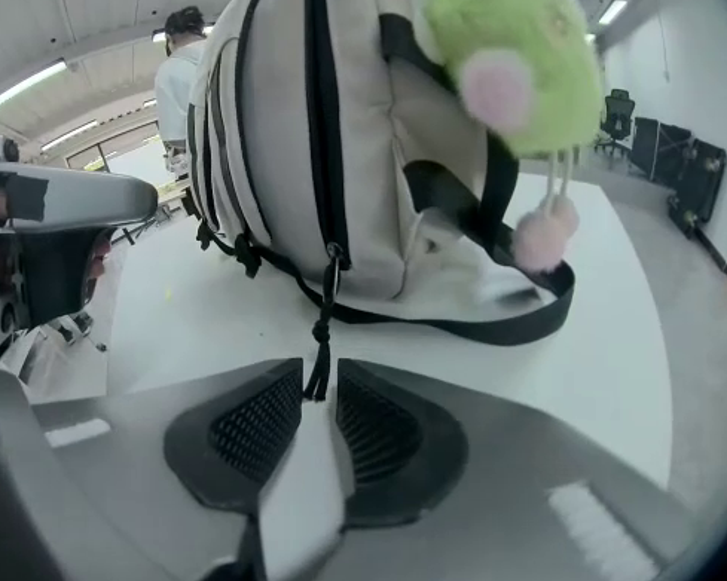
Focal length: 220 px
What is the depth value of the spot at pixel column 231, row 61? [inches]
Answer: 3.1 inches
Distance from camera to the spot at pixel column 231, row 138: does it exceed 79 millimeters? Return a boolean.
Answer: True
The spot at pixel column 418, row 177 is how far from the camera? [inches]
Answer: 3.8 inches
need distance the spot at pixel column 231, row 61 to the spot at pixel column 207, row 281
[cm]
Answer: 20.8 centimeters
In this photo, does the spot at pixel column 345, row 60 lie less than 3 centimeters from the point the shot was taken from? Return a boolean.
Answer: False
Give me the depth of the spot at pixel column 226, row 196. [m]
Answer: 0.142 meters
